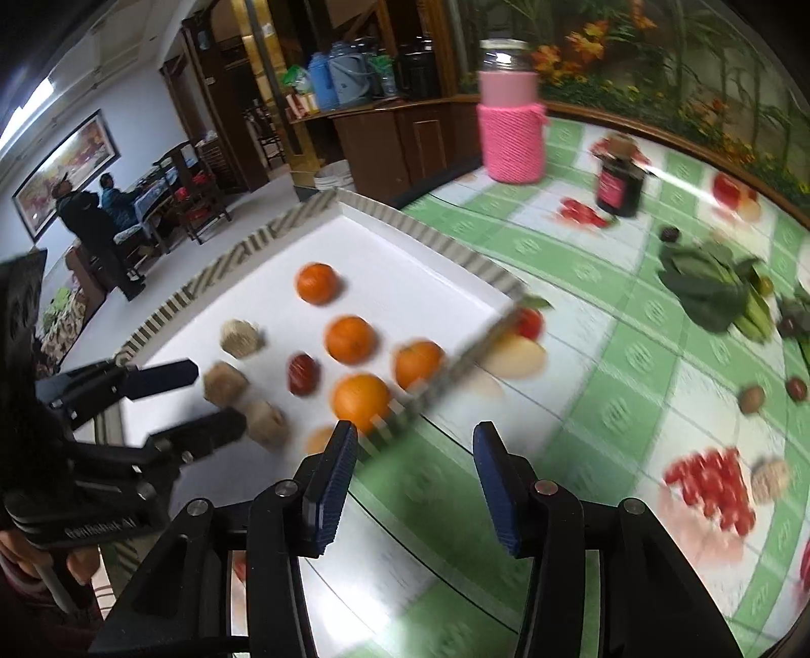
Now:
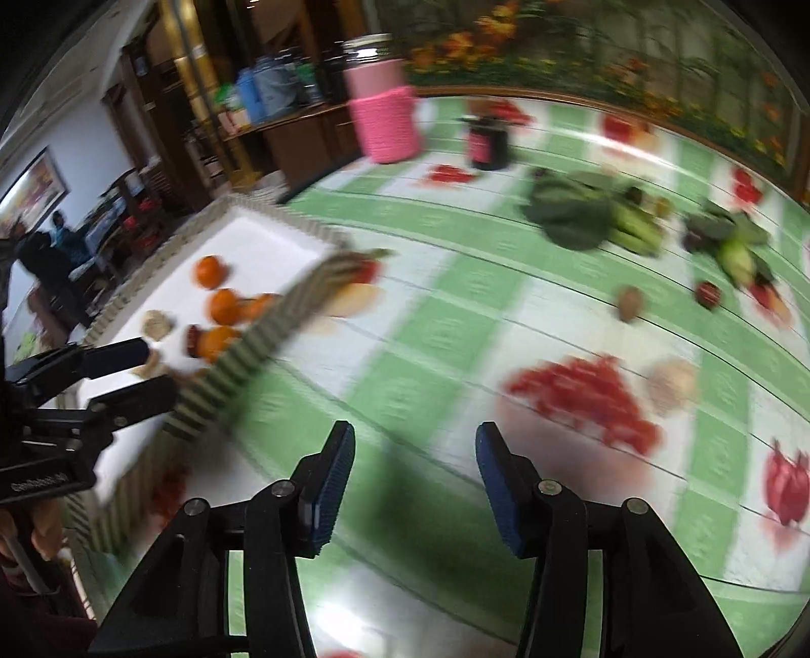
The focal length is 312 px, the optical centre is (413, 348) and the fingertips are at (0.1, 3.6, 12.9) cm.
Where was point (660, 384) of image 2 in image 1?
[764, 477]
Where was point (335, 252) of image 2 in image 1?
[515, 307]
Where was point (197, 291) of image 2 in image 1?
[298, 305]
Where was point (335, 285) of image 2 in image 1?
[498, 338]
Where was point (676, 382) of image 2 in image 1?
[775, 478]
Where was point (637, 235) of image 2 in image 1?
[754, 322]
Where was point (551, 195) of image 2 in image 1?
[688, 265]
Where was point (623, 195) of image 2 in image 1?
[747, 278]
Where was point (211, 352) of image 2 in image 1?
[367, 414]
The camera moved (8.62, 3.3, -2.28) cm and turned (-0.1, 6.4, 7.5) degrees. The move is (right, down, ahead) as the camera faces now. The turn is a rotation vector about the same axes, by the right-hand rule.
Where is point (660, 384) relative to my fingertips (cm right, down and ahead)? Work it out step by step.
In image 1: (764, 477)
Lens distortion: too large to triangulate
Estimated depth ≈ 12.5 cm
Right of the camera ≈ 13.0 cm
Down from the camera ≈ 1.9 cm
Offset = (right, down, depth) - fingertips = (13.0, 1.9, 12.5) - (0.1, 3.6, 12.9) = (12.9, -1.7, -0.4) cm
Between the fingers? no
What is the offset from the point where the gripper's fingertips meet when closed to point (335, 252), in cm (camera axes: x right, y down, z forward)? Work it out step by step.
In image 1: (515, 307)
Lens distortion: small
Corrected for the turn = (515, 307) rotated by (0.1, -6.4, -7.5) degrees = (472, 297)
Disparity in x = 472 - 335 = 137 px
Pixels from centre = 472 - 413 = 59 px
Depth = (focal length × move right - pixels from centre × move ahead) / disparity = (312 × 8.62 - 59 × (-2.28)) / 137 = (2689.44 - (-134.52)) / 137 = 2823.96 / 137 = 20.6 cm
Right of the camera ≈ -5.4 cm
Down from the camera ≈ -6.7 cm
Offset = (right, down, depth) - fingertips = (-5.4, -6.7, 20.6) - (0.1, 3.6, 12.9) = (-5.5, -10.3, 7.7) cm
Between the fingers? no
